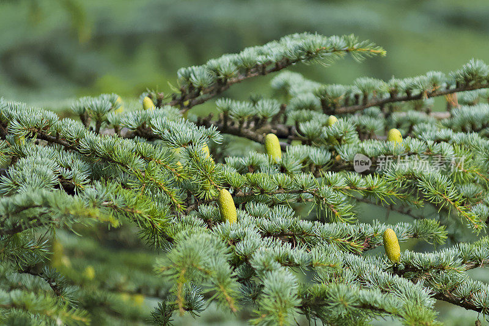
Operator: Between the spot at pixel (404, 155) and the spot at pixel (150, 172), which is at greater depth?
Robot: the spot at pixel (404, 155)
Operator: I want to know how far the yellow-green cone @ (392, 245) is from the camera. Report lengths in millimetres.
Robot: around 720 mm
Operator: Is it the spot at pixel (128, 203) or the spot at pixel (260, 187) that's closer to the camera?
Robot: the spot at pixel (128, 203)
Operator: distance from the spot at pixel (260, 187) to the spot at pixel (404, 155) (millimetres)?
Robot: around 221 mm
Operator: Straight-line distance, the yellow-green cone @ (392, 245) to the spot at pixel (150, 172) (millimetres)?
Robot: around 280 mm
